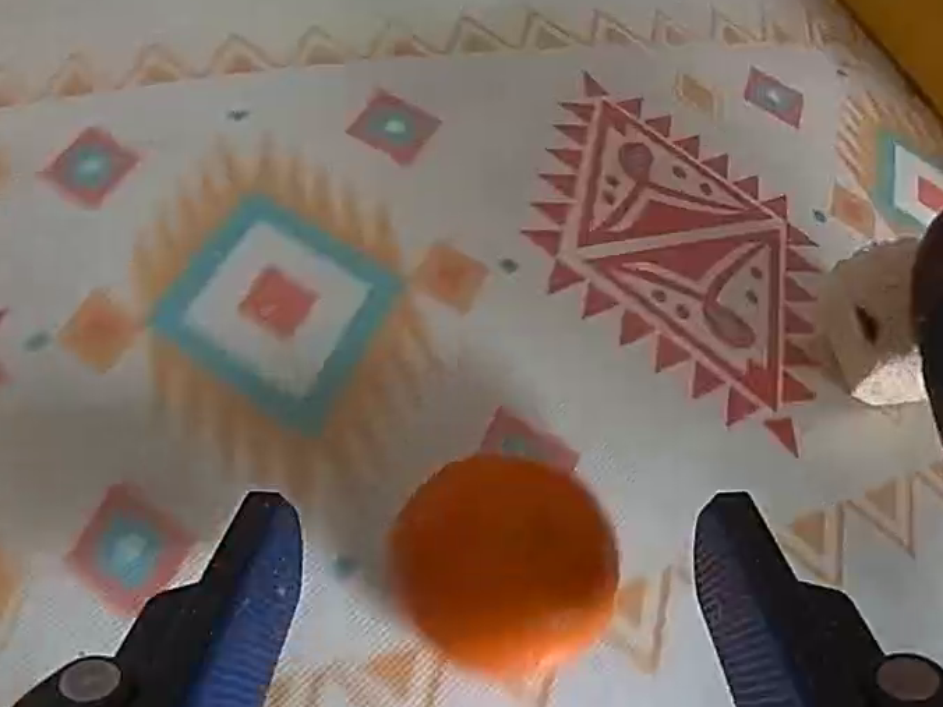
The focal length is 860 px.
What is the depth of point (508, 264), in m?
0.181
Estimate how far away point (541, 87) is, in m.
0.219
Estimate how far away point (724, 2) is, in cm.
26.7
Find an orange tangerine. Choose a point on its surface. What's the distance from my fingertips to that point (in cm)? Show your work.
Where the fingertips would meet: pixel (497, 509), depth ≈ 13.1 cm
Orange tangerine: pixel (507, 564), depth ≈ 11.4 cm
Ahead = object depth − fingertip depth = 11.4 − 13.1 = -1.7 cm
Right of the fingertips ≈ 0.1 cm
Down from the fingertips ≈ 0.4 cm
Distance = √(ahead² + right² + down²) = √((-1.7)² + 0.1² + 0.4²) = 1.7 cm
